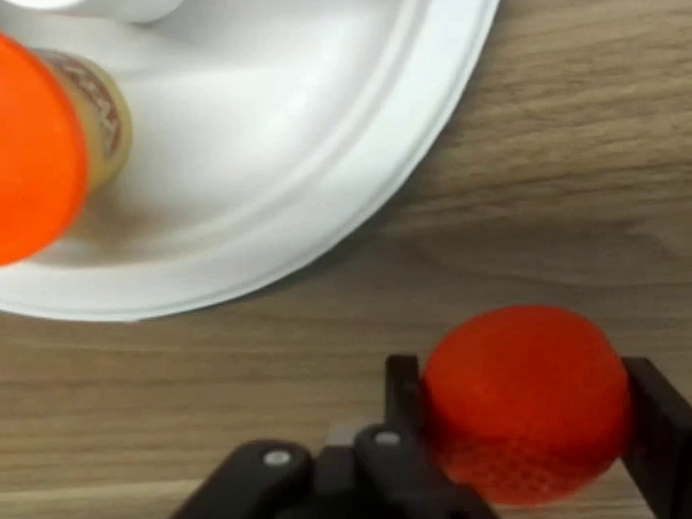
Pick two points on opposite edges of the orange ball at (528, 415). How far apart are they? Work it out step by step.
Real size ≈ 4.1 cm
Edge pixels: (519, 306), (537, 503)
Size in pixels = √((537 − 519)² + (503 − 306)²) = 198 px
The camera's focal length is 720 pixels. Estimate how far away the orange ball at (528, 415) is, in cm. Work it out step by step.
Distance = focal length × real size ÷ size in pixels = 720 × 4.1 ÷ 198 = 14.9 cm
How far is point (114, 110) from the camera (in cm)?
18.5
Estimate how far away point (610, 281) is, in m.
0.21
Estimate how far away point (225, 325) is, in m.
0.22
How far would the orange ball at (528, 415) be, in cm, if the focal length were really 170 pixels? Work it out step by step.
Distance = focal length × real size ÷ size in pixels = 170 × 4.1 ÷ 198 = 3.5 cm
